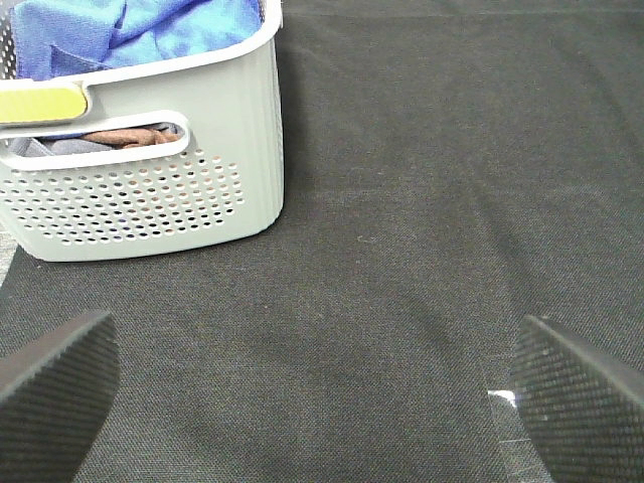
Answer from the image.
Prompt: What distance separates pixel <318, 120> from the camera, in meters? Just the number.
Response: 0.556

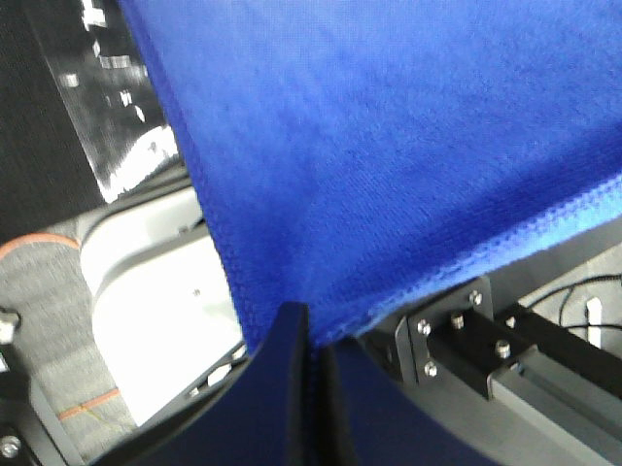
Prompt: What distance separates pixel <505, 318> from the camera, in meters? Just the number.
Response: 0.479

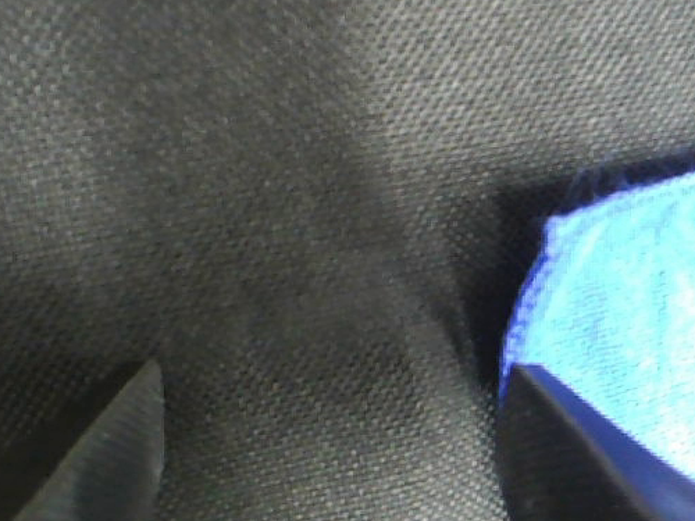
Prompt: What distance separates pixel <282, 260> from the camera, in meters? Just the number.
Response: 0.128

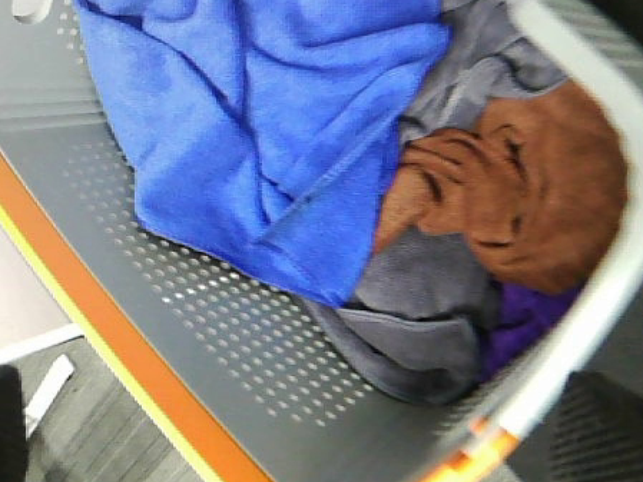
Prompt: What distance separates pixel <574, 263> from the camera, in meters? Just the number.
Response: 0.378

